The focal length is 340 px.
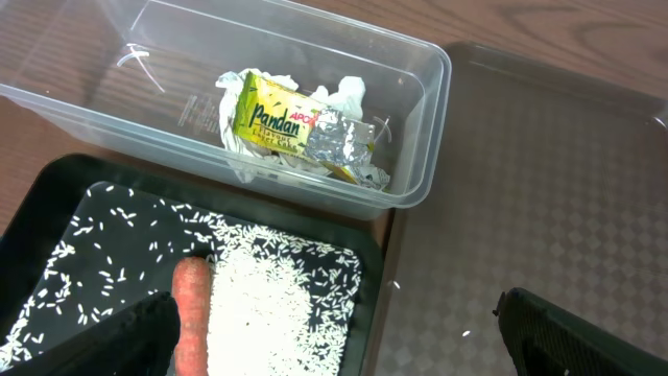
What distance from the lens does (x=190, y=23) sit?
0.30m

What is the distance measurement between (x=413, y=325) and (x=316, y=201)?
13.1 centimetres

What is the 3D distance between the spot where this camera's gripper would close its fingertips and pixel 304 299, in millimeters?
194

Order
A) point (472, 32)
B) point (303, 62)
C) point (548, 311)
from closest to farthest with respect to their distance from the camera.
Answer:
point (548, 311) < point (303, 62) < point (472, 32)

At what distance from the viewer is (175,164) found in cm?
27.7

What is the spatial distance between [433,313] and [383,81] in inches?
8.03

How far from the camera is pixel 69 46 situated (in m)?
0.28

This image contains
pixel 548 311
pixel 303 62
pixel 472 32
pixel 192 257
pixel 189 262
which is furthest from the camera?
pixel 472 32

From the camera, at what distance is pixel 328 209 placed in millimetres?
298

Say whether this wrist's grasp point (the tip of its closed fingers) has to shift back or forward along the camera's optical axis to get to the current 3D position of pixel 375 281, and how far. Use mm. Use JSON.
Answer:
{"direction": "forward", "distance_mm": 188}

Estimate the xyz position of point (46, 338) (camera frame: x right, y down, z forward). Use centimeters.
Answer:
(-21.9, 11.4, 25.4)

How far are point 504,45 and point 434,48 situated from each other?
0.629 ft

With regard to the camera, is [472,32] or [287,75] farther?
[472,32]

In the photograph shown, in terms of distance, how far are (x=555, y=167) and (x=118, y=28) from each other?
44.7 centimetres

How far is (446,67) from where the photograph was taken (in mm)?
248

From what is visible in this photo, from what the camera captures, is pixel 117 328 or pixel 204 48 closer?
pixel 117 328

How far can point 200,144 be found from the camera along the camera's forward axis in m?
0.22

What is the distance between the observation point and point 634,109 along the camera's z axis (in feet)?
1.21

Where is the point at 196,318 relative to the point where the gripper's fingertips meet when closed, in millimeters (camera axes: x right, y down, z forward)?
(-102, 62, 153)

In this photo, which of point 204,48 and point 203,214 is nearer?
point 203,214

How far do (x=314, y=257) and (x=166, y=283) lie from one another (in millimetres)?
122

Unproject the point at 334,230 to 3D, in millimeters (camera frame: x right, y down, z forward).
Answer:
(-2, 36, 291)

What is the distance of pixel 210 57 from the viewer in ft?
1.10

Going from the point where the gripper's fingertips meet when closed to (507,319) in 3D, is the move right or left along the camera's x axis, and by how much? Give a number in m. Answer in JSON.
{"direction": "right", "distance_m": 0.046}

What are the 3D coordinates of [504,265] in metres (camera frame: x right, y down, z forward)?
(0.152, 0.070, 0.305)

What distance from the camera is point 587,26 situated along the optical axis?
40.8 cm

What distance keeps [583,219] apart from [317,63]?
0.29 m
